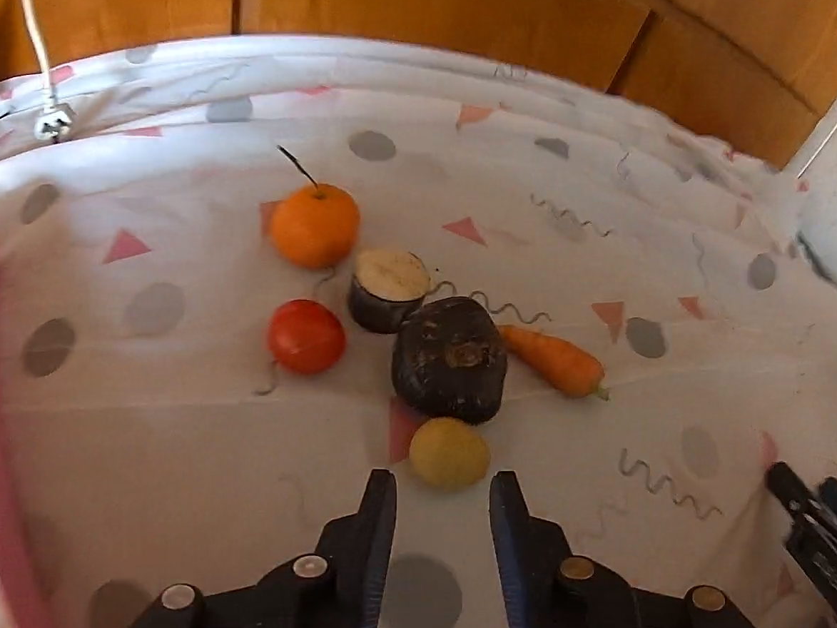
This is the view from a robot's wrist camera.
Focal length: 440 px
- What length does the carrot @ column 556, row 360 have (centimeters)?
- 5 cm
- How about the small yellow fruit @ column 450, row 455, does it exceed 6.7 cm across? (Y/N)
- N
- Ignore everything else; how wide is the tomato @ column 307, row 336 (centimeters)?
- 3 cm
- the carrot @ column 556, row 360 how wide
Answer in centimeters.
- 2 cm
- What's the straight distance from the orange @ column 314, row 227 over to the small yellow fruit @ column 450, row 455 (centimeters)?
- 11 cm
- Which one's further back, the tomato @ column 307, row 336 or the cloth-covered tabletop @ column 586, row 298?
- The cloth-covered tabletop
- Say which is nearer to the lens: the carrot @ column 556, row 360 or the small yellow fruit @ column 450, row 455.
- The small yellow fruit
